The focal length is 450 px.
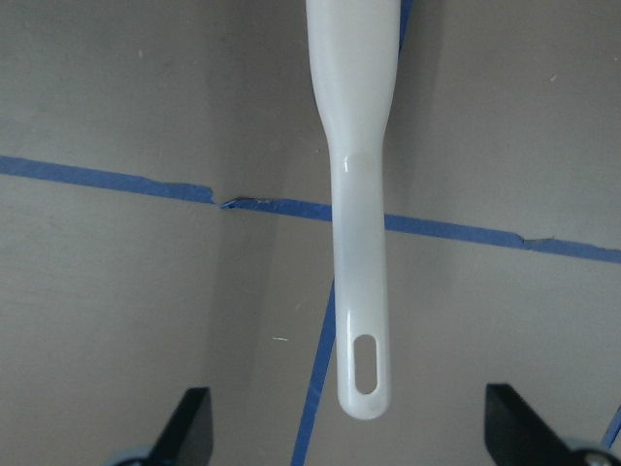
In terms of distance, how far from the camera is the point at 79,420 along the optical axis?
0.306 meters

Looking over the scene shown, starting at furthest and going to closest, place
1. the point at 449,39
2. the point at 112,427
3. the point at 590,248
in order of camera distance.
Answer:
the point at 112,427 → the point at 590,248 → the point at 449,39

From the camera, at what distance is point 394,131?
0.251 m

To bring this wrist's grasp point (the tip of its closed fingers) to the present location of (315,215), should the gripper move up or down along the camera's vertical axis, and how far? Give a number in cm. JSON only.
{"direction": "up", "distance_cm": 6.9}

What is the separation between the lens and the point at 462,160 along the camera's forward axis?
261 mm

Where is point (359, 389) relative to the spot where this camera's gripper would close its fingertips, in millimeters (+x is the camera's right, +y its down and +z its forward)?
(10, 15, 52)

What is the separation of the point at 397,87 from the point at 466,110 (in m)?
0.042

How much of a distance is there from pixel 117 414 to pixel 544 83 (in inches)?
13.37

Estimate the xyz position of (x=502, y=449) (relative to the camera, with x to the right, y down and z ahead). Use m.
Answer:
(0.055, 0.065, 0.133)

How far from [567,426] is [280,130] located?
30.9 centimetres

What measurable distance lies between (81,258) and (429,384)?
24.3 centimetres

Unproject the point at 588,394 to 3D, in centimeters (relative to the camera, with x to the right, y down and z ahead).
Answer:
(20.2, 12.2, 33.0)

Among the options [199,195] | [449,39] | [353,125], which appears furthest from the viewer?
[199,195]

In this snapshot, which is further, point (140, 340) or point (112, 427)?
point (112, 427)

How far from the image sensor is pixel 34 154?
9.53 inches

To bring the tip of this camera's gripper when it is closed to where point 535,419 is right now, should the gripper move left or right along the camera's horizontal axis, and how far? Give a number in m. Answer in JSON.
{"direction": "right", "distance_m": 0.048}

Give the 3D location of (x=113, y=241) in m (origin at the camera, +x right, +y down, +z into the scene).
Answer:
(-0.119, 0.007, 0.263)

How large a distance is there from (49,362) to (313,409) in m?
0.177

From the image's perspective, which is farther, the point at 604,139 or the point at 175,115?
the point at 604,139

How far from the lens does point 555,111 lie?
254mm

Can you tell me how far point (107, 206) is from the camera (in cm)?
25.5

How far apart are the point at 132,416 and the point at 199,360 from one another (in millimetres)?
65

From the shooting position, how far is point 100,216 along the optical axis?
257 millimetres

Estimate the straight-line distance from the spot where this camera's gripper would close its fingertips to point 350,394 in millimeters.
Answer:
45

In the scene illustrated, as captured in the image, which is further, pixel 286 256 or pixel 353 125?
pixel 286 256

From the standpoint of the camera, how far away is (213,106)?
24.1cm

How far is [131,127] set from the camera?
24.1cm
